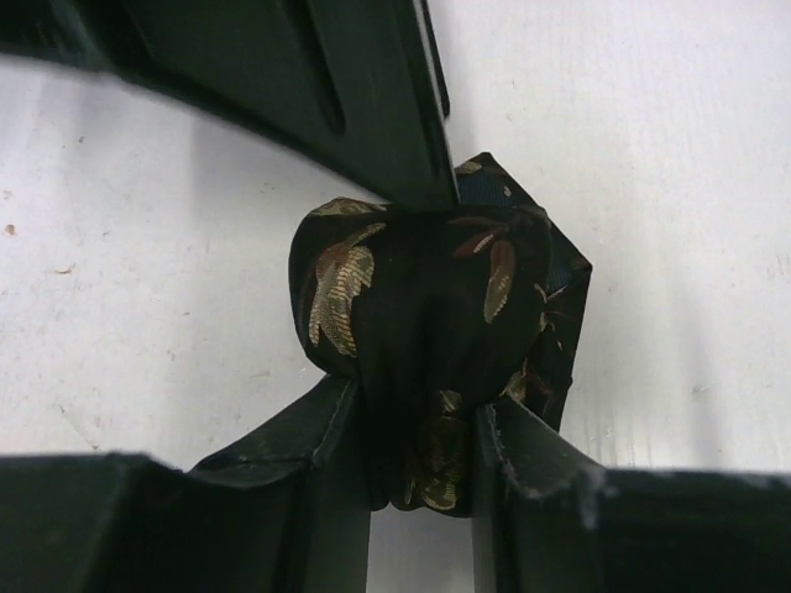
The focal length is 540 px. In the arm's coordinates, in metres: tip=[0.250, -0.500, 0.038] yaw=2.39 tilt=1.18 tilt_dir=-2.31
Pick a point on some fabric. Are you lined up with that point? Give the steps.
Fabric: pixel (438, 295)
Going straight down, the gripper lands at: (426, 363)
Offset right in the picture ~ 0.005 m
Offset up in the picture ~ 0.006 m
Picture right, in the arm's axes = (cos(yaw), sin(yaw)) = (cos(2.39), sin(2.39)) = (-0.731, 0.683)
Picture up, in the arm's axes = (-sin(yaw), cos(yaw)) = (-0.683, -0.731)
Move = offset right * picture right + offset up * picture up = 0.005 * (-0.731, 0.683) + 0.006 * (-0.683, -0.731) = (-0.008, -0.001) m
New position = tip + move = (0.250, -0.500) + (-0.008, -0.001) = (0.242, -0.501) m
Distance to move = sqrt((-0.008)**2 + (-0.001)**2) = 0.008 m
Lined up (within 0.02 m)? 0.008 < 0.02, so yes
